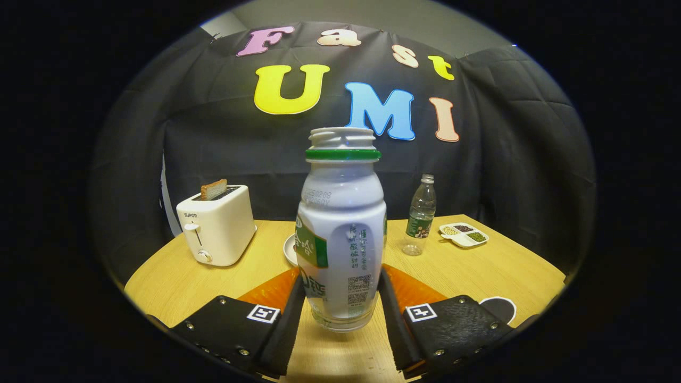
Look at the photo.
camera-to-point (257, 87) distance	48.4 cm
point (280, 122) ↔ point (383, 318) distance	70.9 cm
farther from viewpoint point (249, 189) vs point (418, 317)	point (249, 189)
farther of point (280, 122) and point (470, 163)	point (470, 163)
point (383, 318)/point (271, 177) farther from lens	point (271, 177)
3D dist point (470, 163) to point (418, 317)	105.2 cm
